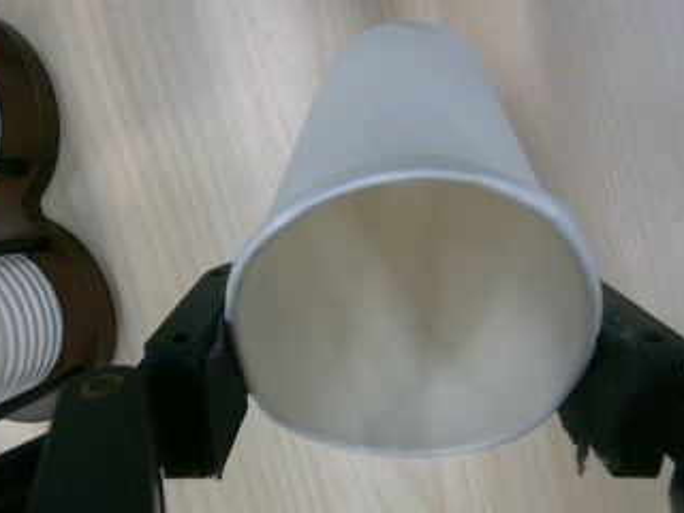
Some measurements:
Query: The spot at pixel (180, 368) and the spot at pixel (20, 242): which is further from the camera?
(a) the spot at pixel (20, 242) (b) the spot at pixel (180, 368)
Result: (a)
Query: The spot at pixel (471, 148) and the spot at pixel (400, 420): which is further from the camera?
(a) the spot at pixel (471, 148) (b) the spot at pixel (400, 420)
Result: (b)
Query: The spot at pixel (184, 460) and the spot at pixel (573, 187): which is further from the camera?
(a) the spot at pixel (573, 187) (b) the spot at pixel (184, 460)
Result: (a)
Query: How much is the distance from the spot at pixel (573, 187) to the spot at pixel (445, 424)?
(a) 8 centimetres (b) 13 centimetres
Result: (b)
Query: Tell me how far into the scene the spot at pixel (445, 424) sits, measured from the camera.
(a) 8 centimetres (b) 4 centimetres
Result: (a)
Query: Judging from the image, how far is the spot at pixel (184, 460) from the spot at pixel (20, 242)?
(a) 19 centimetres (b) 38 centimetres
Result: (a)
Query: Measure the straight-line distance from the spot at pixel (471, 148) to the spot at pixel (180, 368).
(a) 3 centimetres (b) 5 centimetres
Result: (b)
